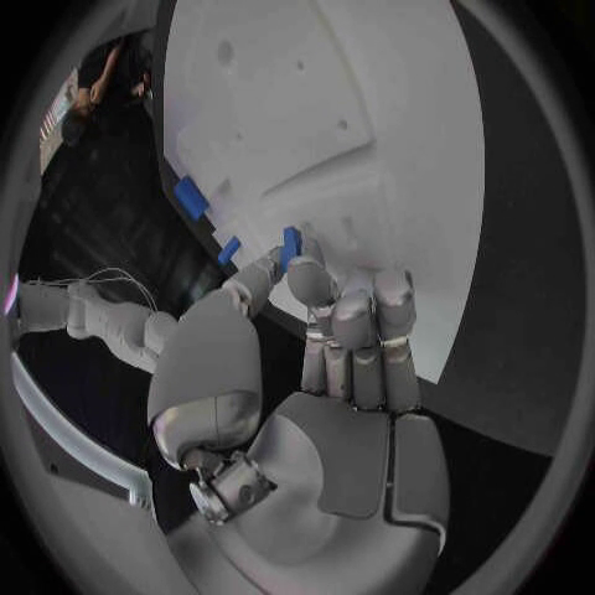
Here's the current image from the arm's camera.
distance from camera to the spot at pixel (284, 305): 37.3 cm
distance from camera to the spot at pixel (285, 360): 85.8 cm
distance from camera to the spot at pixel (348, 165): 8.2 cm
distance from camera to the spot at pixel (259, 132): 9.0 cm
